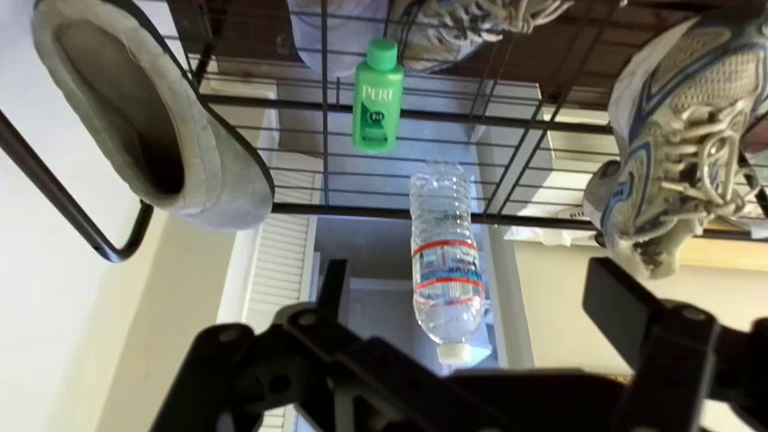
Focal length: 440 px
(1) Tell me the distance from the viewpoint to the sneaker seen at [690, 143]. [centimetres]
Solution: About 33.8cm.
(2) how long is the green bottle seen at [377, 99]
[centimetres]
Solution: I'd guess 10.0cm.
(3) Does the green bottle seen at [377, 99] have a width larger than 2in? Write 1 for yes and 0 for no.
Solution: 0
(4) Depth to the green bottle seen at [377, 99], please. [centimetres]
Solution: Approximately 36.0cm.
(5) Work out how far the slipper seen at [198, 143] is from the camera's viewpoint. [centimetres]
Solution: Estimated at 34.5cm.
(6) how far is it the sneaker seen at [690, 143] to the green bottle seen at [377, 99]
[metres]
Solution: About 0.245m, straight-line.
